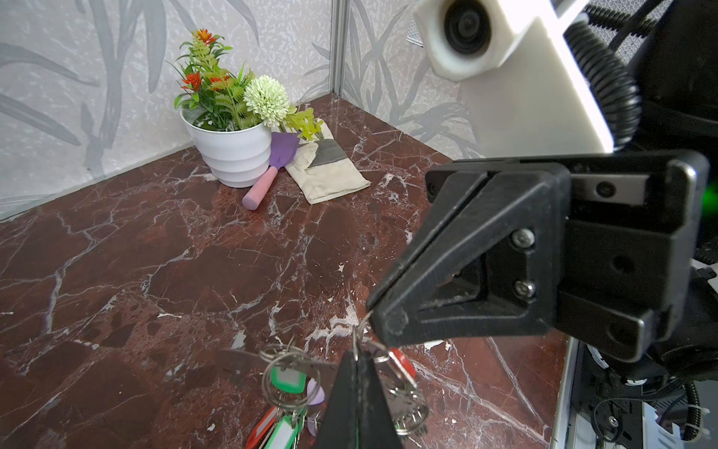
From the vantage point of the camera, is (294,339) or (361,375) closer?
(361,375)

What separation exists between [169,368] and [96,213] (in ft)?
0.894

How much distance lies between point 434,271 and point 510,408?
316 millimetres

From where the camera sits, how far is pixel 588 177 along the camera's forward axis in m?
0.097

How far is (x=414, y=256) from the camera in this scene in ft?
0.329

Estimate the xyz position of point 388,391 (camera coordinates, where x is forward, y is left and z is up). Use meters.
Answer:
(0.222, -0.027, -0.138)

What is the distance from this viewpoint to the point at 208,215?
0.409 m

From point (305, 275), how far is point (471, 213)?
0.303 meters

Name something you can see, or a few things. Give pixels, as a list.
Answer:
- keyring [287, 379]
- thin silver split ring [379, 350]

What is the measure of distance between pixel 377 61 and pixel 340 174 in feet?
1.220

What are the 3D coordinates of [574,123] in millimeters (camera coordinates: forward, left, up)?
(97, -84, 36)

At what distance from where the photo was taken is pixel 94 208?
38.8cm

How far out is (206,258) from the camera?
0.362 metres

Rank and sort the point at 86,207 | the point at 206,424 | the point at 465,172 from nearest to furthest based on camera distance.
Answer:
the point at 465,172 < the point at 206,424 < the point at 86,207

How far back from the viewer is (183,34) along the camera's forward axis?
44.8 cm

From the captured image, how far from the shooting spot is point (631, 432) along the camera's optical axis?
0.289 m

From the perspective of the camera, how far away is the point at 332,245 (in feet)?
1.337

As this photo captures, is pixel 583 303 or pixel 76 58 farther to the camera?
pixel 76 58
